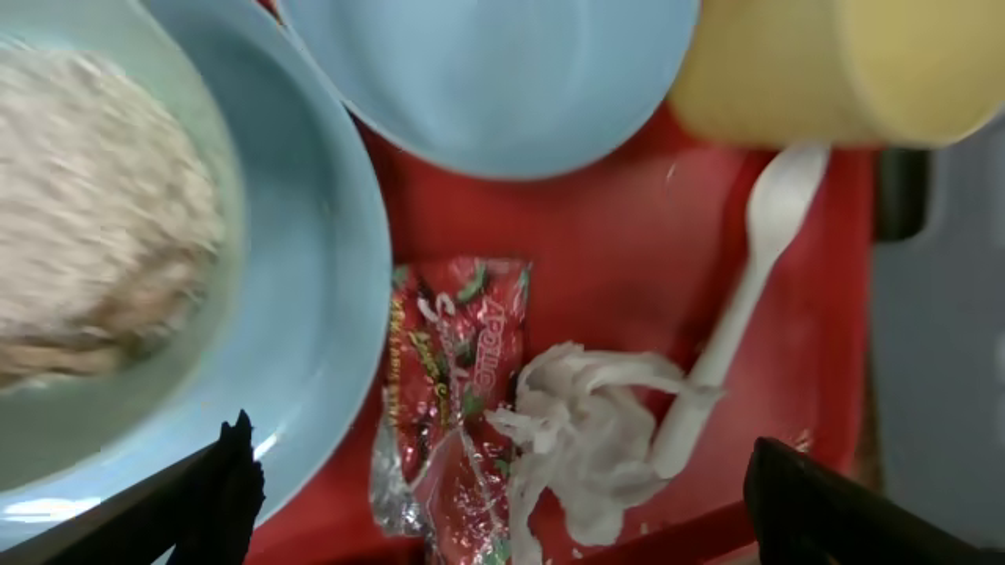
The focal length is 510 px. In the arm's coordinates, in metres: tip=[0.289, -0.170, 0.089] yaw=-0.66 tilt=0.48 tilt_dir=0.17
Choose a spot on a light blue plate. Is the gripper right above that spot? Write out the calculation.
Light blue plate: at (322, 314)
Spot straight below the gripper: (418, 359)
Offset right in the picture ~ -0.031 m
Offset up in the picture ~ 0.015 m
Picture right, in the arm's axes = (cos(yaw), sin(yaw)) = (cos(-0.66), sin(-0.66)) = (0.790, -0.613)
Picture up, in the arm's axes = (-sin(yaw), cos(yaw)) = (0.613, 0.790)
Move = offset right * picture right + offset up * picture up = -0.031 * (0.790, -0.613) + 0.015 * (0.613, 0.790) = (-0.015, 0.031) m
Target = tip + move = (0.289, -0.170) + (-0.015, 0.031) = (0.274, -0.139) m
Length of the move = sqrt((-0.015)**2 + 0.031**2) = 0.034 m
Lined up (within 0.02 m)? 0.034 >= 0.02, so no
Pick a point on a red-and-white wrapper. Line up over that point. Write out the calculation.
Red-and-white wrapper: at (457, 411)
Spot straight below the gripper: (418, 359)
Offset right in the picture ~ 0.014 m
Offset up in the picture ~ -0.021 m
Picture right, in the arm's axes = (cos(yaw), sin(yaw)) = (cos(-0.66), sin(-0.66)) = (0.790, -0.613)
Picture up, in the arm's axes = (-sin(yaw), cos(yaw)) = (0.613, 0.790)
Move = offset right * picture right + offset up * picture up = 0.014 * (0.790, -0.613) + (-0.021) * (0.613, 0.790) = (-0.002, -0.025) m
Target = tip + move = (0.289, -0.170) + (-0.002, -0.025) = (0.287, -0.195) m
Length of the move = sqrt((-0.002)**2 + (-0.025)**2) = 0.025 m
Lined up before moving (within 0.02 m)? 0.025 >= 0.02, so no
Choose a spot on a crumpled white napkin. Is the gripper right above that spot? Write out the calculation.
Crumpled white napkin: at (589, 427)
Spot straight below the gripper: (418, 359)
Offset right in the picture ~ 0.066 m
Offset up in the picture ~ -0.033 m
Picture right, in the arm's axes = (cos(yaw), sin(yaw)) = (cos(-0.66), sin(-0.66)) = (0.790, -0.613)
Picture up, in the arm's axes = (-sin(yaw), cos(yaw)) = (0.613, 0.790)
Move = offset right * picture right + offset up * picture up = 0.066 * (0.790, -0.613) + (-0.033) * (0.613, 0.790) = (0.032, -0.067) m
Target = tip + move = (0.289, -0.170) + (0.032, -0.067) = (0.321, -0.237) m
Length of the move = sqrt(0.032**2 + (-0.067)**2) = 0.074 m
Lined up (within 0.02 m)? 0.074 >= 0.02, so no
